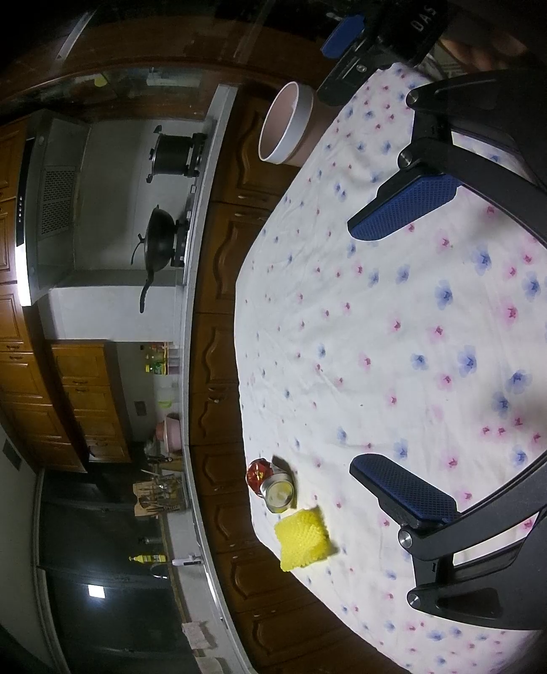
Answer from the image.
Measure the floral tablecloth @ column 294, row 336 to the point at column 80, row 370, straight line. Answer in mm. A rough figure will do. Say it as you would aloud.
One thousand five hundred fourteen millimetres
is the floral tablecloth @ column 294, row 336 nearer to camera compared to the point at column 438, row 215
No
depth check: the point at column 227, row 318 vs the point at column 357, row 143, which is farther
The point at column 227, row 318
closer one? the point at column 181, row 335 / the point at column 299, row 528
The point at column 299, row 528
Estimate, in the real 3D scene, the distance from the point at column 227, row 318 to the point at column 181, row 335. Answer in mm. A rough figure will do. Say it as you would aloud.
Three hundred eighteen millimetres
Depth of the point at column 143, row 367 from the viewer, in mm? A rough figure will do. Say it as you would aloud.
One thousand seven hundred eight millimetres
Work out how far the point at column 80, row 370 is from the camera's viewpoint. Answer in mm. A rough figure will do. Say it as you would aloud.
One thousand two hundred fifty-three millimetres
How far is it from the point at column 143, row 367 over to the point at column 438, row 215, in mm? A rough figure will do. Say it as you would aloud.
One thousand nine hundred fourteen millimetres
